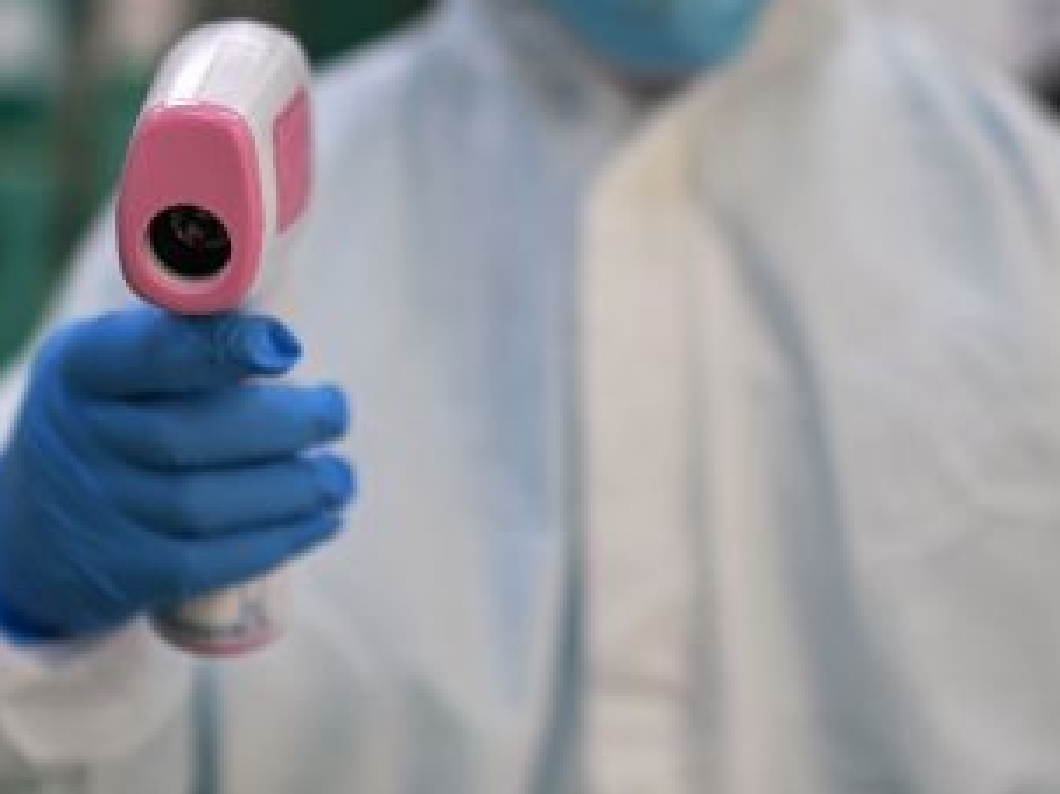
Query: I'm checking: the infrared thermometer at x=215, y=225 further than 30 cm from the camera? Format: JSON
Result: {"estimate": true}
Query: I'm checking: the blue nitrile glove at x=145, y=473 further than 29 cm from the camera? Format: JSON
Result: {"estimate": true}
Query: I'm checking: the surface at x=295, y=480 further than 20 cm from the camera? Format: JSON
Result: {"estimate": true}
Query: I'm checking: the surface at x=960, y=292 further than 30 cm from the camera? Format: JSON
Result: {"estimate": true}
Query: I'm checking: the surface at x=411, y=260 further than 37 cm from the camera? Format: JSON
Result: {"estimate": true}
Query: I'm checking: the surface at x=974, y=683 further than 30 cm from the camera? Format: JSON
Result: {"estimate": true}
